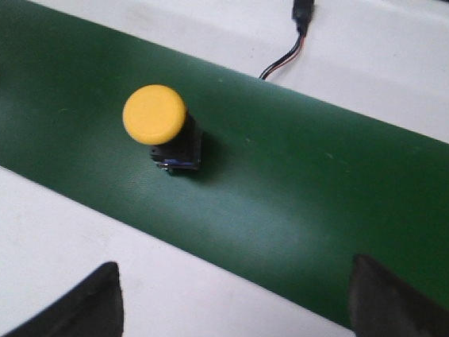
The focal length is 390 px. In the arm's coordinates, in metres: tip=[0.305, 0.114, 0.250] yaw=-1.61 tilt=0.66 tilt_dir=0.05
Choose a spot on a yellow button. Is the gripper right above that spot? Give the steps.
Yellow button: at (155, 109)
Spot straight below the gripper: (262, 298)
Error right in the picture ≈ -0.051 m
Error up in the picture ≈ 0.099 m
Picture right, in the arm's axes = (cos(yaw), sin(yaw)) = (cos(-1.61), sin(-1.61)) = (-0.039, -0.999)
Picture up, in the arm's axes = (-sin(yaw), cos(yaw)) = (0.999, -0.039)
Move = error right × picture right + error up × picture up = -0.051 × (-0.039, -0.999) + 0.099 × (0.999, -0.039) = (0.101, 0.047) m
Target = tip + move = (0.305, 0.114) + (0.101, 0.047) = (0.406, 0.161) m
Length of the move = √(0.101² + 0.047²) = 0.111 m
Lined up (within 0.02 m)? 0.111 ≥ 0.02, so no
